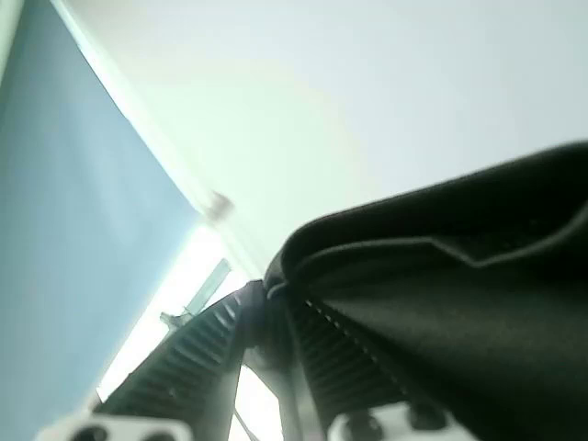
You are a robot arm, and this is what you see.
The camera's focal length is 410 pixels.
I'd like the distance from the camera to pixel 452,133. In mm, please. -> 503
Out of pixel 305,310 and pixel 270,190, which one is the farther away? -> pixel 270,190
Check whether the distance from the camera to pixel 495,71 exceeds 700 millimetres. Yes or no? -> No
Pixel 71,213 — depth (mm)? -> 1071
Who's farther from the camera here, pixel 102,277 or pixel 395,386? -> pixel 102,277
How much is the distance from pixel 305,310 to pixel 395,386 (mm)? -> 37
